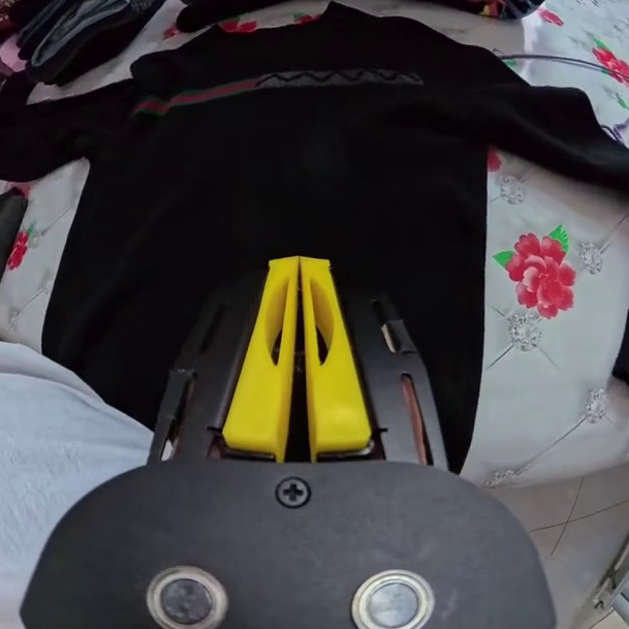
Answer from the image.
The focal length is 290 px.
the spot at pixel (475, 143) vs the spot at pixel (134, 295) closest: the spot at pixel (475, 143)
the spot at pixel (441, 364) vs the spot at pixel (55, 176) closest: the spot at pixel (441, 364)
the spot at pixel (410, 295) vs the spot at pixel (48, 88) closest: the spot at pixel (410, 295)
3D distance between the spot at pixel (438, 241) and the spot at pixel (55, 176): 64.3 cm
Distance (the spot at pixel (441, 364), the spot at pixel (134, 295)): 31.6 cm
